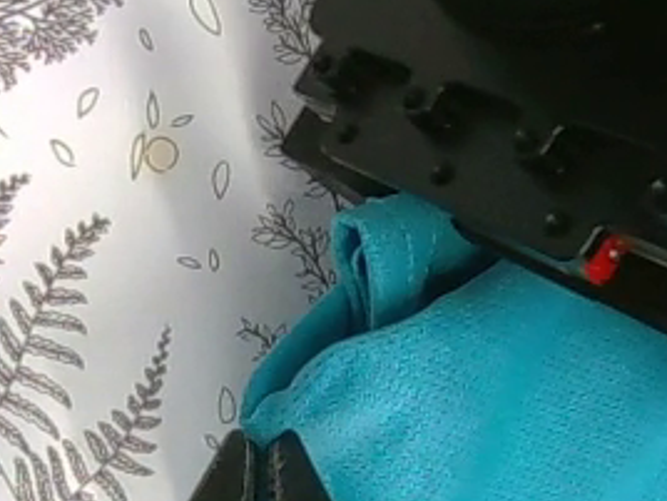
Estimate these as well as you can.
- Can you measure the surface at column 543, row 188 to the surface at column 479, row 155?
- 1.2 centimeters
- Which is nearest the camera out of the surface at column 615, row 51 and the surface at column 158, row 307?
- the surface at column 615, row 51
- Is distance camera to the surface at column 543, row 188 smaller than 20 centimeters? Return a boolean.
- true
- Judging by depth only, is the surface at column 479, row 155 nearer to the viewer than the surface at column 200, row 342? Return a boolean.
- true
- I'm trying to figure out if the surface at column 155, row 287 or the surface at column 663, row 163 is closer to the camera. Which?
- the surface at column 663, row 163
